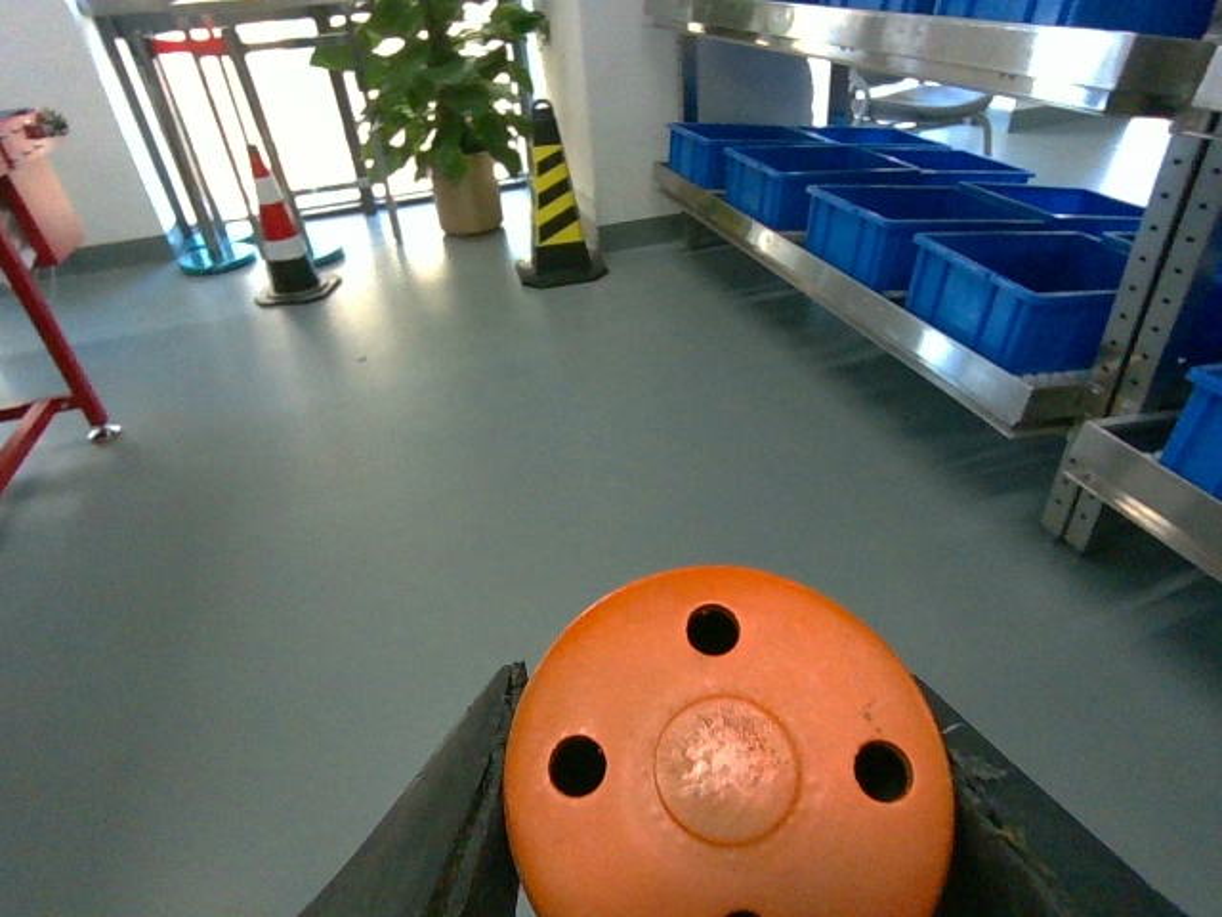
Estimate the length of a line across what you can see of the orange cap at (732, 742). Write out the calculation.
Physical span ≈ 4.1 cm
Edge pixels: (508, 742), (940, 742)
Span in pixels = 940 - 508 = 432 px
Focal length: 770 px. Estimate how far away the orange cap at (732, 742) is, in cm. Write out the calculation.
Depth = focal length * physical span / span in pixels = 770 * 4.1 / 432 = 7.3 cm
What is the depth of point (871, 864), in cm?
6.6
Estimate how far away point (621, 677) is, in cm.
7.5
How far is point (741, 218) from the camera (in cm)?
237.2
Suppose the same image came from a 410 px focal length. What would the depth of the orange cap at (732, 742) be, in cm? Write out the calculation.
Depth = focal length * physical span / span in pixels = 410 * 4.1 / 432 = 3.9 cm
